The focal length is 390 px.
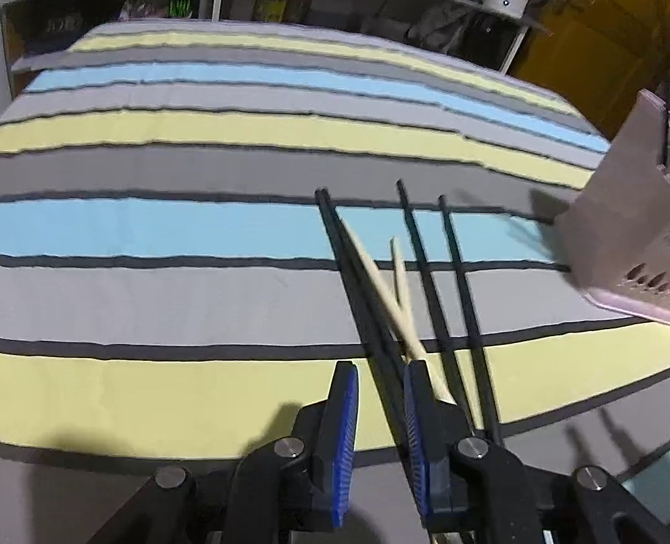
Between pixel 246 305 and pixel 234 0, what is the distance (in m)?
1.361

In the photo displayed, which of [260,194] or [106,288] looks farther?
[260,194]

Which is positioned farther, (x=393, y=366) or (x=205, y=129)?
(x=205, y=129)

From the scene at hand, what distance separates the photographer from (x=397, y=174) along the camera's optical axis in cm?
27.8

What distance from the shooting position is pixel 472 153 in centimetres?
32.4

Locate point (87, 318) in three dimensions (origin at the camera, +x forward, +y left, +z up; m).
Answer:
(0.165, 0.124, -0.023)

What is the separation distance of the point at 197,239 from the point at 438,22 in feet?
5.041

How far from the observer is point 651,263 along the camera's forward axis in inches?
8.03

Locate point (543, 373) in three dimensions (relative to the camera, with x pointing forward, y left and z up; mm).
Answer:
(193, -117, -59)

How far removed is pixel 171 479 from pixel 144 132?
0.854 feet

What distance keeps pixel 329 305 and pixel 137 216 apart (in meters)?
0.126

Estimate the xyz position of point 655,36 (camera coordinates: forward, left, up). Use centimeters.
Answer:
(109.0, -144.8, 112.7)

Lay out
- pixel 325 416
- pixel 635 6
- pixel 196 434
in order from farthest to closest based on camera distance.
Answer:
pixel 635 6 > pixel 196 434 > pixel 325 416

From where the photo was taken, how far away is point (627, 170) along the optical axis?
0.208 metres

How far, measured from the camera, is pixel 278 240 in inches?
8.61

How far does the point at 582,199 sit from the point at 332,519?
0.987 feet

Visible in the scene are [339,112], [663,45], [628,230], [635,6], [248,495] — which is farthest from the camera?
[663,45]

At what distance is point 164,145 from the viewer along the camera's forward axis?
0.251m

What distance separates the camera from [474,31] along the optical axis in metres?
1.363

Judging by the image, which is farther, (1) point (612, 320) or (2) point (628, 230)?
(1) point (612, 320)

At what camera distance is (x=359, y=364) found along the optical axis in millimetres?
182

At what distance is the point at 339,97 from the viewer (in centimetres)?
33.6

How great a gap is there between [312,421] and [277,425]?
71mm
